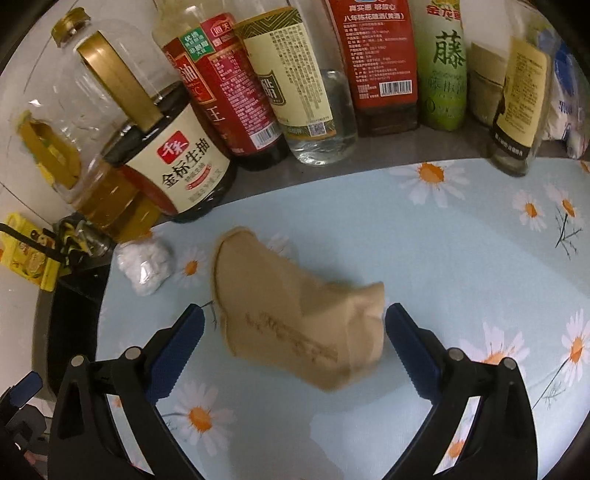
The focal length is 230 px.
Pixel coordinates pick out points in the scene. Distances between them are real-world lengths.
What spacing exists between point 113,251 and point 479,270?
41.8 centimetres

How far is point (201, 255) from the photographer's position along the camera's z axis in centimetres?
19.1

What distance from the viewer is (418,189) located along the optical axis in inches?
5.98

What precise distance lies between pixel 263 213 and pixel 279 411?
0.496 ft

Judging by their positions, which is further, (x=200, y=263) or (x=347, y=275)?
(x=200, y=263)

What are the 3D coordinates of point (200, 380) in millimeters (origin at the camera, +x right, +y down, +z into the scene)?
(-69, 102, 138)

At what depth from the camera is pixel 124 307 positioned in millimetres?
198

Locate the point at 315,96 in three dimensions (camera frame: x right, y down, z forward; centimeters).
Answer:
(1.5, -9.9, 12.7)

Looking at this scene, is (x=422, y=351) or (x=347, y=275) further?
(x=347, y=275)

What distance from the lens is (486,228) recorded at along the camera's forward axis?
12.0 cm

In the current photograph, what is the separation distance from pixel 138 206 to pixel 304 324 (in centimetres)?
24.1

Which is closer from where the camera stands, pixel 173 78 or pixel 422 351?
pixel 422 351

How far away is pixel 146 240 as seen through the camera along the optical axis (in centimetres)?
17.6

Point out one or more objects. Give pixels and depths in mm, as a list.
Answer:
- crumpled brown paper bag (295, 314): 85 mm
- daisy-print cloth (443, 239): 130 mm

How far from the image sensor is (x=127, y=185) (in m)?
0.194

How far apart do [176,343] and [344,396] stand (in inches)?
3.80

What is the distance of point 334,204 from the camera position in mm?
171

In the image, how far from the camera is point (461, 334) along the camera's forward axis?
0.328 ft
